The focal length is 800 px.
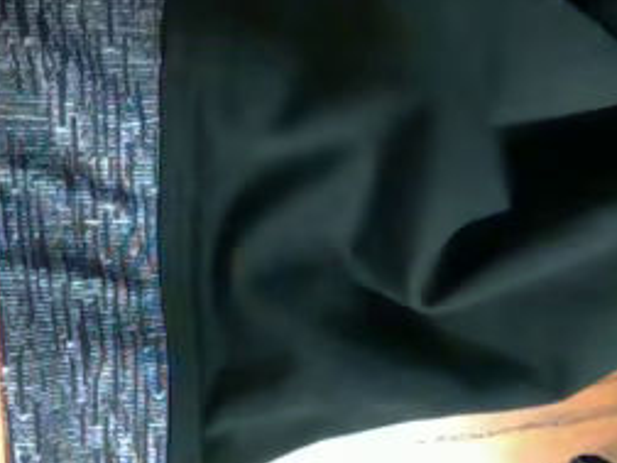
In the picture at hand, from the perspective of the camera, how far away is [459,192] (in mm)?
198

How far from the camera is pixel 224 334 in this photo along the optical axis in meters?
0.19

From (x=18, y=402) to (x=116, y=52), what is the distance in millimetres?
79

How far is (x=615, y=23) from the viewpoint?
0.655 ft

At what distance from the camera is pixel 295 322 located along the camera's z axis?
0.20m

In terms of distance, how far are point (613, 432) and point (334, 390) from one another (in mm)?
86

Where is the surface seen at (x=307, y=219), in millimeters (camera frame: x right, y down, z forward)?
(-1, -3, 193)

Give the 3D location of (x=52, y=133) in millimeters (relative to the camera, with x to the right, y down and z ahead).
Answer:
(-55, -21, 166)

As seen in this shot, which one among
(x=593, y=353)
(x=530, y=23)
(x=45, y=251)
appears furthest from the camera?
(x=593, y=353)

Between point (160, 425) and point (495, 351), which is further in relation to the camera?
point (495, 351)

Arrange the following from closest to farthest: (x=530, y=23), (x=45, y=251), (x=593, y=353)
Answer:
(x=45, y=251)
(x=530, y=23)
(x=593, y=353)

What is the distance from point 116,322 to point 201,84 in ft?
0.19

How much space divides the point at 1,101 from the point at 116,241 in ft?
0.13

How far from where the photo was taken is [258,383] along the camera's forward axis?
0.19 meters

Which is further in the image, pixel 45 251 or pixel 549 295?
pixel 549 295

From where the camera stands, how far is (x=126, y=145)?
0.17 meters

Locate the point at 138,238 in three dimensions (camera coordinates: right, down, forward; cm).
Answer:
(-3.9, 0.2, 17.8)

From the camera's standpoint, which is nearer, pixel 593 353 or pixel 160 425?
pixel 160 425

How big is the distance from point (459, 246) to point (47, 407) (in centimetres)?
10.5

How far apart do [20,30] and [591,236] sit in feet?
0.47

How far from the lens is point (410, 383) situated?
0.20m

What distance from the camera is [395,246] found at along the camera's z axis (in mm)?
197

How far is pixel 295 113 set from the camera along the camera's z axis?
0.609 feet
